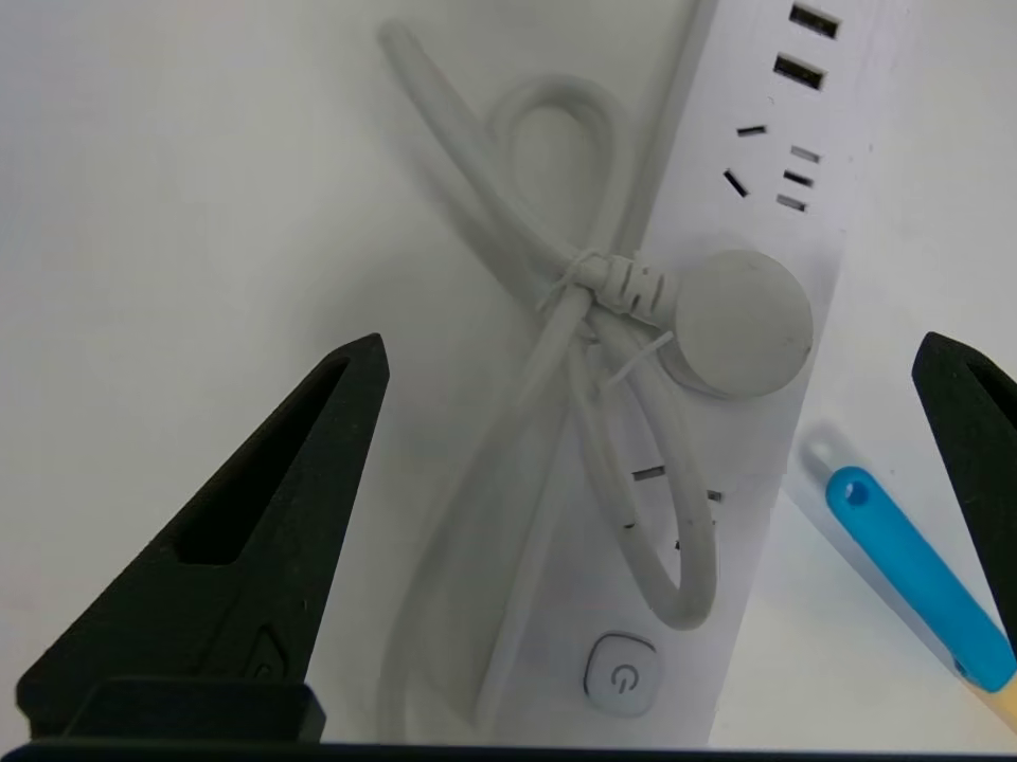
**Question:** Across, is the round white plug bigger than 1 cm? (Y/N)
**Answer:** Y

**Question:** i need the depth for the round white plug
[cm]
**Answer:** about 15.0 cm

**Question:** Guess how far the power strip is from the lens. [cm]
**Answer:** about 16.8 cm

